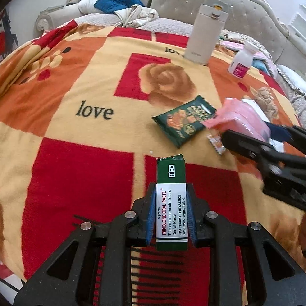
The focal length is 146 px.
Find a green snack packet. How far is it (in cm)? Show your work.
Location: (186, 121)
Edges: (178, 106), (198, 132)
Apparent size = sqrt((198 - 178)^2 + (132 - 106)^2) = 33 px
Physical size ≈ 4.4 cm
Depth = focal length * physical size / apparent size = 146 * 4.4 / 33 = 19.5 cm
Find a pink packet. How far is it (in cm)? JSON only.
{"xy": [239, 116], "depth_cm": 12.5}
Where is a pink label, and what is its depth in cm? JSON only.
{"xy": [241, 70], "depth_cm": 29.9}
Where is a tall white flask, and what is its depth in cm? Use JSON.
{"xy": [204, 33], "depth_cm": 22.7}
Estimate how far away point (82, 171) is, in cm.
13.4
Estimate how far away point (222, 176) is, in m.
0.171
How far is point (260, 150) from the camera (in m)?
0.098
